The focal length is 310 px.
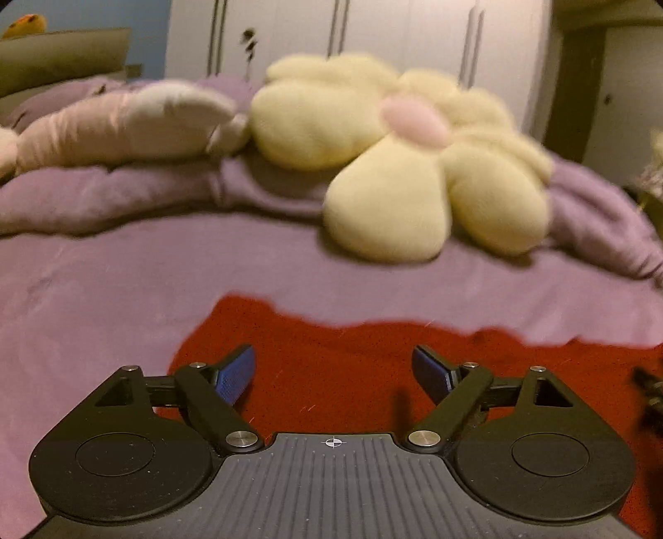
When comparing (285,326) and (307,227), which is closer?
(285,326)

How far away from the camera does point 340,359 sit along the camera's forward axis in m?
0.195

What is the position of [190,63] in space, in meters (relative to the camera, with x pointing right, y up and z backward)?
(-0.937, 1.398, -1.563)

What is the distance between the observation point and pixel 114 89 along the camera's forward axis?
0.547 metres

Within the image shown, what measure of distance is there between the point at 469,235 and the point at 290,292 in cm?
27.3

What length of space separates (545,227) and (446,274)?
0.180 meters

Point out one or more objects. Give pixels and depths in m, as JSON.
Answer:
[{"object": "pale pink pillow", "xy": [124, 125], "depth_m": 0.327}, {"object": "yellow flower-shaped cushion", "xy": [414, 166], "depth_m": 0.374}, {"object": "red garment", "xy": [332, 353], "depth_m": 0.197}]

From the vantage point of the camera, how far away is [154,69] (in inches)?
58.46

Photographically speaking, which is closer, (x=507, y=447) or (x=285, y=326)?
(x=507, y=447)

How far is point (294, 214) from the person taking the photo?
16.65 inches

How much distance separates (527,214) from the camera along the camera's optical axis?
13.70 inches

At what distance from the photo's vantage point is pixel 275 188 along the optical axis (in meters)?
0.393

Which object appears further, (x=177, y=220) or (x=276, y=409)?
(x=177, y=220)

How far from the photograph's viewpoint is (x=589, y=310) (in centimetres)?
30.7

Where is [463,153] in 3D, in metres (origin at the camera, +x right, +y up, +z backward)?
(0.191, 0.173, -0.398)

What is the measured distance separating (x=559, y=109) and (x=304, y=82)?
360.4cm

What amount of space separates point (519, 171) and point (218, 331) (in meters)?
0.425

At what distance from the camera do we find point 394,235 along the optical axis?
0.338 metres
